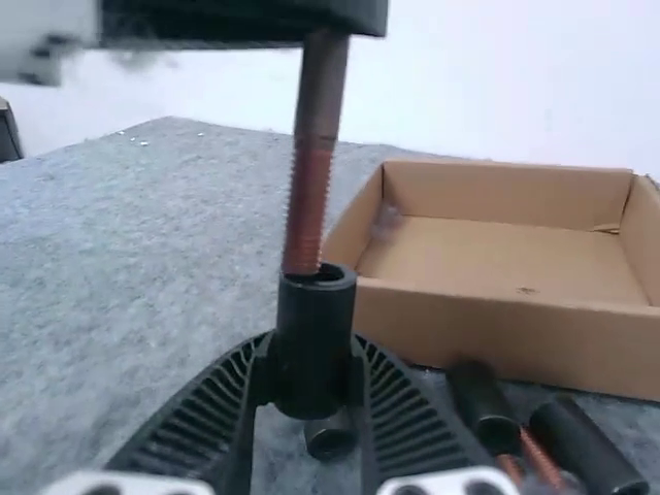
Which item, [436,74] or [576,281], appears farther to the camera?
[436,74]

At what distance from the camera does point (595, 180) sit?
0.982 ft

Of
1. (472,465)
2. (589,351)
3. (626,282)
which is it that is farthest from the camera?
(626,282)

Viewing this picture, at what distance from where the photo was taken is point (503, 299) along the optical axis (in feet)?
0.615

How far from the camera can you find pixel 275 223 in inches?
13.53

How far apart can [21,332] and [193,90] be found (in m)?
0.424

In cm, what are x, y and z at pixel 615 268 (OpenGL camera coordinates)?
(17.2, -1.5, -27.9)

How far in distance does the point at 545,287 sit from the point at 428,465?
0.721 ft

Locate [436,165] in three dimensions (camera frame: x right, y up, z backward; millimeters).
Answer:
(79, 55, -333)

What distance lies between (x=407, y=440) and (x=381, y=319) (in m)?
0.126

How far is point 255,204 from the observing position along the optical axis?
14.72 inches

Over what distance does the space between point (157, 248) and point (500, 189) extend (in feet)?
0.793

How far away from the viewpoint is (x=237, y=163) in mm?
459

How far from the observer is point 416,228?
1.124 feet

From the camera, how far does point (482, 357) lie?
0.202 meters

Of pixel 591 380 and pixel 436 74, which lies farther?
pixel 436 74

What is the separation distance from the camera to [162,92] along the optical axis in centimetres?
62.9

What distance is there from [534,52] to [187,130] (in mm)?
396

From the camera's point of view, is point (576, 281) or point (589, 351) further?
point (576, 281)

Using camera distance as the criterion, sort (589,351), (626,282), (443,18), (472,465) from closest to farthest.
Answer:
(472,465) → (589,351) → (626,282) → (443,18)

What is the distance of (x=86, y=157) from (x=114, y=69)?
190mm

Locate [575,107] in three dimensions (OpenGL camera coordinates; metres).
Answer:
(0.217, 0.118, -0.407)

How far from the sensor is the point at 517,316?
0.188 metres
